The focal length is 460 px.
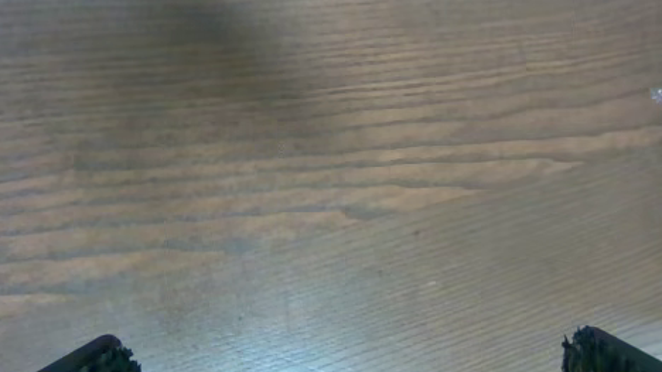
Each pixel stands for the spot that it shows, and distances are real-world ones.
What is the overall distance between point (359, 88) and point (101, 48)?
16.4 centimetres

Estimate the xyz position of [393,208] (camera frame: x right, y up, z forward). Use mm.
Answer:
(43, -16, 314)

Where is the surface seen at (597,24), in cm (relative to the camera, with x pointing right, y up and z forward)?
(23.4, 14.1, 39.4)

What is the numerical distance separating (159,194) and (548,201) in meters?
0.280

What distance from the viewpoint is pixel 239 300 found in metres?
0.277

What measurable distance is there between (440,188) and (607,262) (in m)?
0.157

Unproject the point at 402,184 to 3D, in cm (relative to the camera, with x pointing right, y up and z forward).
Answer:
(5.0, 0.1, 31.8)

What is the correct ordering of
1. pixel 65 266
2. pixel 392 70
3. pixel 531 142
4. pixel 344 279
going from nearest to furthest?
pixel 65 266
pixel 344 279
pixel 392 70
pixel 531 142

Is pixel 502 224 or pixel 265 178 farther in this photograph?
pixel 502 224

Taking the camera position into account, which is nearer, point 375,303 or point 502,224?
point 375,303

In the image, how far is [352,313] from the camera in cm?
29.4

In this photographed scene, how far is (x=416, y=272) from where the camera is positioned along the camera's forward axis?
31.1 centimetres

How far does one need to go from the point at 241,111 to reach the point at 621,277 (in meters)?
0.321

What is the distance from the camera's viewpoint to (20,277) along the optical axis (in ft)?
0.817

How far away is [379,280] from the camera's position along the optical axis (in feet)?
0.993

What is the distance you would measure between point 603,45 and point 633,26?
4.5cm

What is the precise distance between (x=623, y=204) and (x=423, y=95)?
196 mm

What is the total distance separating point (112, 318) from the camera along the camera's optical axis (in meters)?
0.257

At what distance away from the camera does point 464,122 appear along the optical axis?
1.117ft

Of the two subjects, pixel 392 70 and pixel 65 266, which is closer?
pixel 65 266

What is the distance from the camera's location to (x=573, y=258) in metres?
0.347

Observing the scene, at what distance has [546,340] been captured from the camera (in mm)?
330

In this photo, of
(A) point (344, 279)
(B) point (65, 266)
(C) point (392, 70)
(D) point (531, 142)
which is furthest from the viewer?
(D) point (531, 142)
